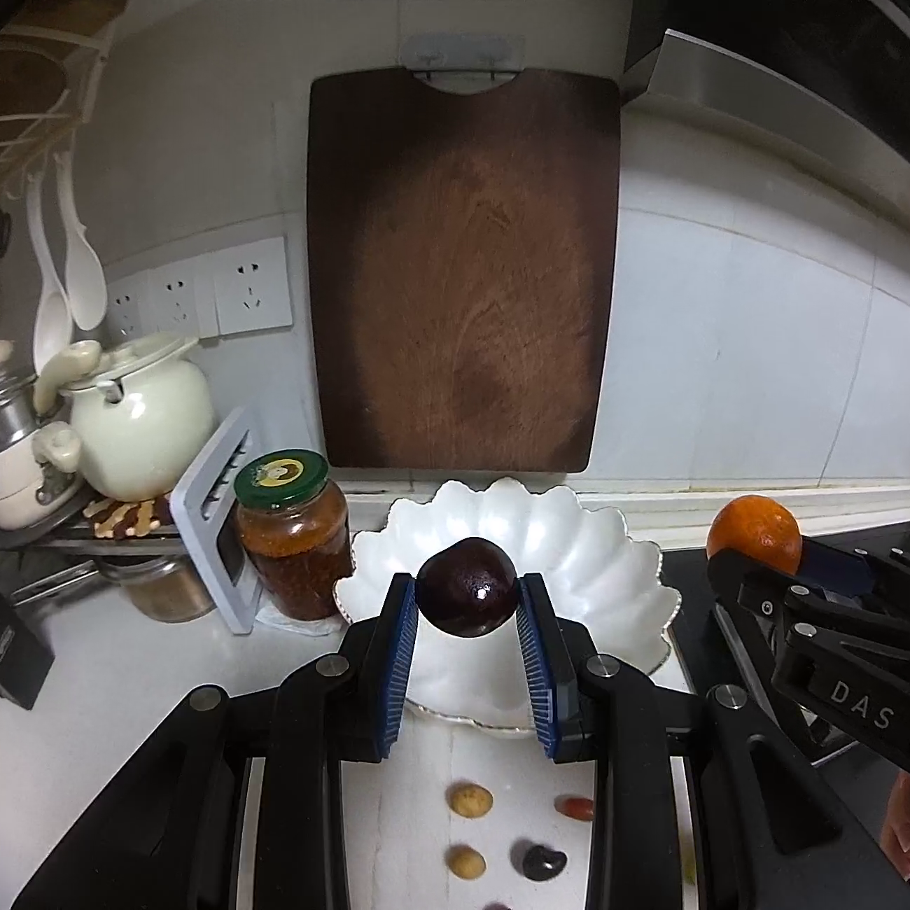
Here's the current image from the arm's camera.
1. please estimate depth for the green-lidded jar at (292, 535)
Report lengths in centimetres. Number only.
32.2
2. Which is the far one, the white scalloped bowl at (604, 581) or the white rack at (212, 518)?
white scalloped bowl
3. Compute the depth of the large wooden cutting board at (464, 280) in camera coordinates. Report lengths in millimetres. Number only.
338
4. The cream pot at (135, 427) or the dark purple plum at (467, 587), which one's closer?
dark purple plum
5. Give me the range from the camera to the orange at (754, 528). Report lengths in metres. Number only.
0.142
